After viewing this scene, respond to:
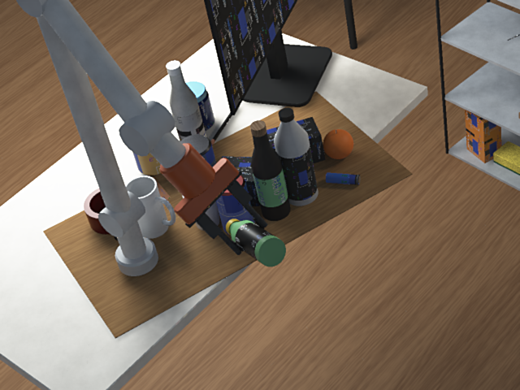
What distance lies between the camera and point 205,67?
270.5 centimetres

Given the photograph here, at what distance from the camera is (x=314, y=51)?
265.6 centimetres

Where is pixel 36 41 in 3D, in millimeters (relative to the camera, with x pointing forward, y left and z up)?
(4445, 889, 613)

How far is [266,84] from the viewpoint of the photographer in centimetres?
259.3

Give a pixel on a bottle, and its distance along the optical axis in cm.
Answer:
(296, 159), 220.8 cm

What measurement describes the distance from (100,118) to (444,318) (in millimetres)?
1436

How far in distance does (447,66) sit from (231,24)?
1.780m

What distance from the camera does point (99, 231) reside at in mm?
2327

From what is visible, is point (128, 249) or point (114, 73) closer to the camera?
point (114, 73)

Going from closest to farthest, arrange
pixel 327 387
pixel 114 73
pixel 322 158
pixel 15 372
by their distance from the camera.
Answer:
pixel 114 73 < pixel 322 158 < pixel 327 387 < pixel 15 372

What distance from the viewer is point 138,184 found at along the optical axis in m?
2.278

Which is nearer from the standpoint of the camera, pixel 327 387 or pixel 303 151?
pixel 303 151

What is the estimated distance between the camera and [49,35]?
6.064 feet

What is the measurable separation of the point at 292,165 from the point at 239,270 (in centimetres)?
23.4

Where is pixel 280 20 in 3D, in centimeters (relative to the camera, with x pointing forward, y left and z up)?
(252.5, -4.7, 39.4)

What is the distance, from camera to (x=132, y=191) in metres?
2.278

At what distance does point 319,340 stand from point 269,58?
91.1cm

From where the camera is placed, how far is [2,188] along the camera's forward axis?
150.03 inches
